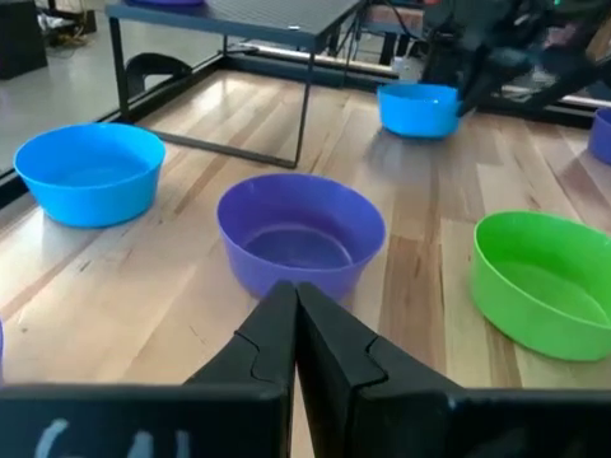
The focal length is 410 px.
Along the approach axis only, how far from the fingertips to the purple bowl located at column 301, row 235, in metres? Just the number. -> 0.220
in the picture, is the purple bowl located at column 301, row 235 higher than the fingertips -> yes
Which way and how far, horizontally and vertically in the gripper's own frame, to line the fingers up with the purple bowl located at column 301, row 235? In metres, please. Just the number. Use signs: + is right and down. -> [0.020, 0.061]
